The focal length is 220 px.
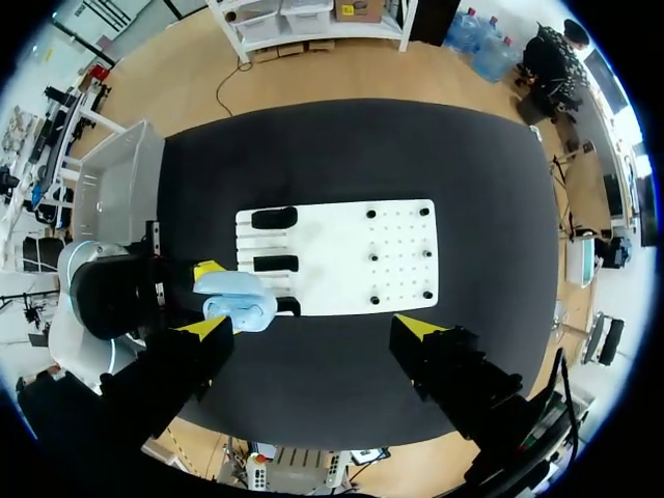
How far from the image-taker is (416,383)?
6.8 cm

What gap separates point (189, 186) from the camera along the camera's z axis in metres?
0.336

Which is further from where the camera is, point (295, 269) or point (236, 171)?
point (236, 171)

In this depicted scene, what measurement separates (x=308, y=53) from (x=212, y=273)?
164.9 cm

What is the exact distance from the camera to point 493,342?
0.902ft

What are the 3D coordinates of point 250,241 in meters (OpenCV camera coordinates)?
(-0.100, -0.001, 0.313)

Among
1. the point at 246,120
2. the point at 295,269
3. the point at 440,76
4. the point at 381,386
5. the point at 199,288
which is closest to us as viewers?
the point at 199,288

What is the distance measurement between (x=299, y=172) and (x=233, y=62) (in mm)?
1641

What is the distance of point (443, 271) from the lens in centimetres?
29.2

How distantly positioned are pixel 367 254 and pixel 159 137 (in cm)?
45.8

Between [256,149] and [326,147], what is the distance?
113 mm

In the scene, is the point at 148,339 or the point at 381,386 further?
the point at 381,386

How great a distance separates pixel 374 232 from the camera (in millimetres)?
297

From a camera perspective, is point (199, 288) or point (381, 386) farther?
point (381, 386)

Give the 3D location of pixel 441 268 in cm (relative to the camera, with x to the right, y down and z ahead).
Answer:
(18.4, 3.9, 29.2)

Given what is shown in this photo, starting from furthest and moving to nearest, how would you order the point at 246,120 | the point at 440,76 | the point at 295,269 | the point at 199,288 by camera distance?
the point at 440,76 → the point at 246,120 → the point at 295,269 → the point at 199,288

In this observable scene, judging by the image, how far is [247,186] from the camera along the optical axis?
32.5 centimetres

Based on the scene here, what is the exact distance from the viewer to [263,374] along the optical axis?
0.316 m

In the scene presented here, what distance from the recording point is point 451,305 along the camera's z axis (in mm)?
288

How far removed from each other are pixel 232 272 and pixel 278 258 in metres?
0.161

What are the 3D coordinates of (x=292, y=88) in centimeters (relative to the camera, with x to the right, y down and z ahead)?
(-16.5, -94.8, 110.9)

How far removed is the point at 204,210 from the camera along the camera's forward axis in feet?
1.086

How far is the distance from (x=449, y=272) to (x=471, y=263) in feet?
0.147
